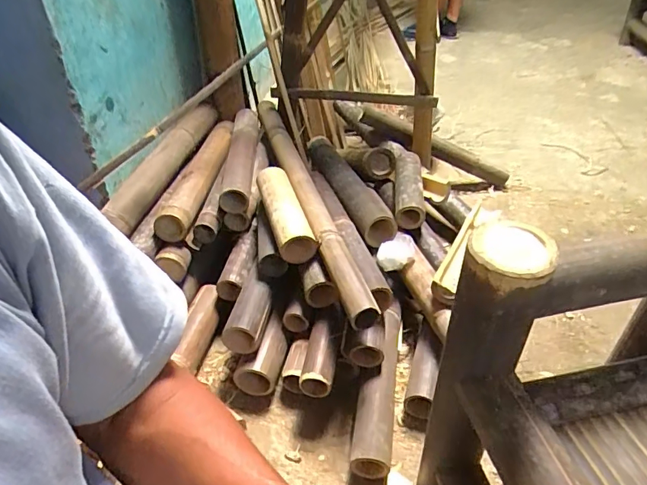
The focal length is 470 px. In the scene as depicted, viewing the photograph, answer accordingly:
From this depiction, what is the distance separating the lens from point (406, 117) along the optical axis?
1388mm

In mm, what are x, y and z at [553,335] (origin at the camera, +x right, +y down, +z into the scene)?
(475, 193, 961)

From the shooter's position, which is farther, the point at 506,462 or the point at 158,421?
the point at 506,462

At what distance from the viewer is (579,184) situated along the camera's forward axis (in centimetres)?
141.4

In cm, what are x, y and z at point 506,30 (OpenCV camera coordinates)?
(95.8, -111.4, 244.5)

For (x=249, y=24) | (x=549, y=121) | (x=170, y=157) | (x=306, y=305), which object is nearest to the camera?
(x=306, y=305)

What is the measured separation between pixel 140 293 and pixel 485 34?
2.664m

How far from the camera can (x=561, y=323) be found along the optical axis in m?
0.972

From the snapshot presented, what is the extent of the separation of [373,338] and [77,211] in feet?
1.948

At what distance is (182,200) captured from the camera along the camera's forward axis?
97.0 centimetres

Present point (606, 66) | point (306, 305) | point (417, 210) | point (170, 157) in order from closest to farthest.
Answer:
point (306, 305)
point (417, 210)
point (170, 157)
point (606, 66)

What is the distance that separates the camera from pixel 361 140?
1.574 metres

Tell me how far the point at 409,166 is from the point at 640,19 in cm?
173.7

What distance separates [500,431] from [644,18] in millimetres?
2356

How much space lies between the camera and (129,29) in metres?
0.933

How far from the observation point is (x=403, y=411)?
82.5 cm

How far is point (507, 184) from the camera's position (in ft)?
4.637

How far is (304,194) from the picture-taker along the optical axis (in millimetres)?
970

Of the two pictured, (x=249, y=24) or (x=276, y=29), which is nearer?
(x=276, y=29)

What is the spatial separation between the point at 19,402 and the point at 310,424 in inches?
26.91

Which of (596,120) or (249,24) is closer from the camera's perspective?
(249,24)

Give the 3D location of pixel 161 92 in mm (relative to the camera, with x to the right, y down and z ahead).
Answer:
(-385, -357, 1104)

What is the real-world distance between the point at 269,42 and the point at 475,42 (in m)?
1.741
